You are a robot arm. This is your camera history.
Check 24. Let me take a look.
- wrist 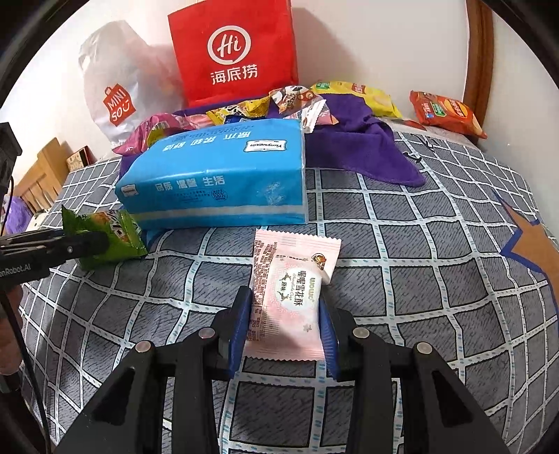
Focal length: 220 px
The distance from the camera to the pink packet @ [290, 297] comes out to 0.107 m.
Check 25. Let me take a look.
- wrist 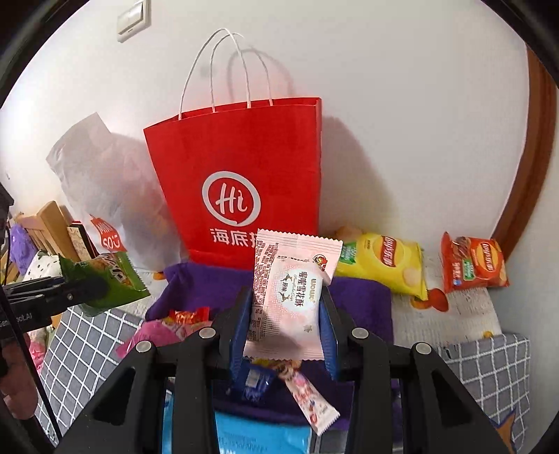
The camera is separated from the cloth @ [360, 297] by 0.292 m.
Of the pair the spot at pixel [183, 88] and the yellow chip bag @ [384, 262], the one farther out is the yellow chip bag @ [384, 262].
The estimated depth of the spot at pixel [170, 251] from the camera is 0.364 m.
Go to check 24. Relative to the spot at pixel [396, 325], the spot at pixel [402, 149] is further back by 0.125 m.
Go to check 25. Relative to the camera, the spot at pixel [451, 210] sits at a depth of 0.336 m.
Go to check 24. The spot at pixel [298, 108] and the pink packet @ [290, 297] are 0.240 m apart.
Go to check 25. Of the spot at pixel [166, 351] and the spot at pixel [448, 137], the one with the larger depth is the spot at pixel [448, 137].
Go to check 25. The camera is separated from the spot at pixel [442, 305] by 0.289 m.
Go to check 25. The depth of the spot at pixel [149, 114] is 0.297 m.
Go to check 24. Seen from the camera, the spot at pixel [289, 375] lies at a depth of 0.090 m.
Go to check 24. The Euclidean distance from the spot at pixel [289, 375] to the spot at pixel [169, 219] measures 0.145 m.
